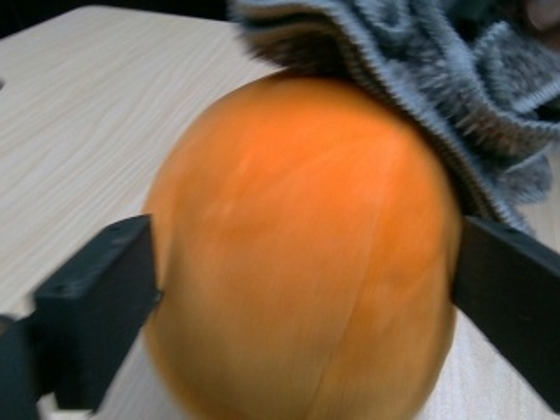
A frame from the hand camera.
**Question:** What is the distance between the camera and the surface at [494, 81]?
**Answer:** Close to 11.4 cm.

**Question:** Which is nearer to the camera, would you say: the surface at [172, 69] or the surface at [174, 214]?
**Answer:** That's the surface at [174, 214].

**Question:** Please report the distance between the lens and the surface at [513, 333].
**Answer:** Maybe 7.5 cm.

**Question:** camera to the surface at [55, 125] distance pls
**Answer:** The depth is 30.9 cm.

**Question:** Could you estimate how far the surface at [459, 210] is from the camera?
**Answer:** It's 10.6 cm away.

**Question:** Estimate how far from the lens the surface at [289, 298] is.
**Answer:** The depth is 8.7 cm.

